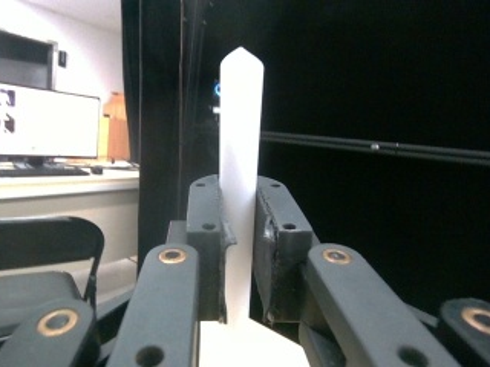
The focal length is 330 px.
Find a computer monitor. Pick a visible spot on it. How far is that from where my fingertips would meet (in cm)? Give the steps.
Where the fingertips would meet: at (232, 205), depth ≈ 11.4 cm
Computer monitor: at (37, 123), depth ≈ 171.9 cm
Ahead = object depth - fingertip depth = 171.9 - 11.4 = 160.5 cm
Right of the fingertips ≈ -87.4 cm
Down from the fingertips ≈ -32.3 cm
Total distance = √(ahead² + right² + down²) = √(160.5² + (-87.4)² + (-32.3)²) = 185.6 cm
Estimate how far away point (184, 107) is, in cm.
161.6
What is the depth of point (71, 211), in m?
1.65
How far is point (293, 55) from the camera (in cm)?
138.5
